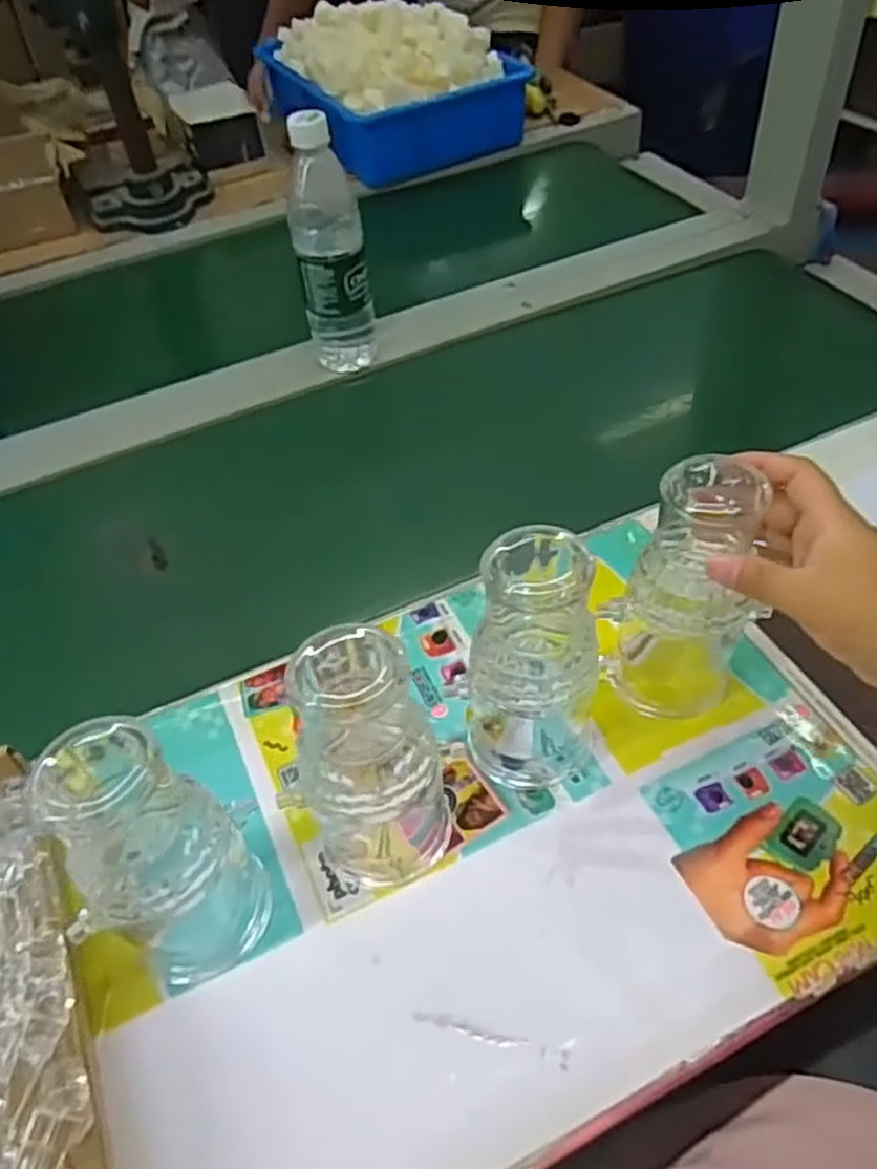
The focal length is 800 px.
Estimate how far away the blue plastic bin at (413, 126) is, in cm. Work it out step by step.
Endpoints: (260, 59), (534, 75)
Actual size ~ 40.5 cm
Size in pixels = sqrt((534 - 260)**2 + (75 - 59)**2) = 274 px
Distance = focal length * actual size / size in pixels = 800 * 40.5 / 274 = 118.2 cm
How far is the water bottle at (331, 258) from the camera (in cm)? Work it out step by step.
Endpoints: (302, 110), (354, 372)
Actual size ~ 24.3 cm
Size in pixels = sqrt((354 - 302)**2 + (372 - 110)**2) = 267 px
Distance = focal length * actual size / size in pixels = 800 * 24.3 / 267 = 72.8 cm
